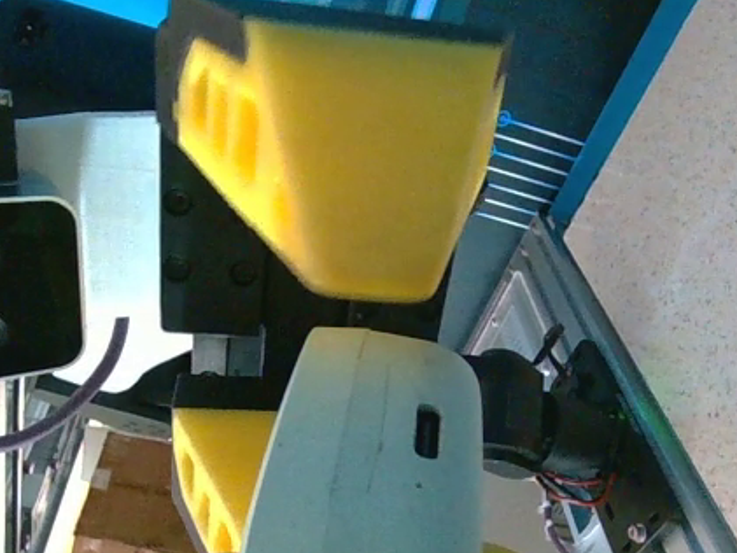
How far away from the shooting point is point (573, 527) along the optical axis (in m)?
0.580

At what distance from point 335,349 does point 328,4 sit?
641mm

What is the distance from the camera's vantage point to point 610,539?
51.3cm

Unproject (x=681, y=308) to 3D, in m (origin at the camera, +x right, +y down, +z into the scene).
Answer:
(0.236, 0.025, 0.525)

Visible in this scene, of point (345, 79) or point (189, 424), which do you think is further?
point (189, 424)

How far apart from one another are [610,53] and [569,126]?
80mm

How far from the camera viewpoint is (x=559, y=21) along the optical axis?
696 millimetres

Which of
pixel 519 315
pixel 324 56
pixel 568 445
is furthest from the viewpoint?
pixel 519 315

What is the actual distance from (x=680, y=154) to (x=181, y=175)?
1.727 feet

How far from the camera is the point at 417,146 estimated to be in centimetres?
8.7

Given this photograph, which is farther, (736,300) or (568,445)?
(568,445)

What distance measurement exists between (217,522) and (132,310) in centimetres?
7.1

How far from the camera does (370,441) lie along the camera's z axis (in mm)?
78

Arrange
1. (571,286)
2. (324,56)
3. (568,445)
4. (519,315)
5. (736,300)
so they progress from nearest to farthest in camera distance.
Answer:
(324,56) → (736,300) → (568,445) → (571,286) → (519,315)

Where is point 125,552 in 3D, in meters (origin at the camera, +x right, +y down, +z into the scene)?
(-0.677, 0.766, 1.820)

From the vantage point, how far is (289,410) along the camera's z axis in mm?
81

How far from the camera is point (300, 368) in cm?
8.8

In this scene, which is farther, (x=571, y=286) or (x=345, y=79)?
(x=571, y=286)

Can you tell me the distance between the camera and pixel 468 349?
2.956 feet

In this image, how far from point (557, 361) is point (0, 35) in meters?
0.557

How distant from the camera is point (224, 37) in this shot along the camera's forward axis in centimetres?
9.9

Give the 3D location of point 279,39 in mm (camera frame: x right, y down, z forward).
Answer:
(-11, -29, 85)
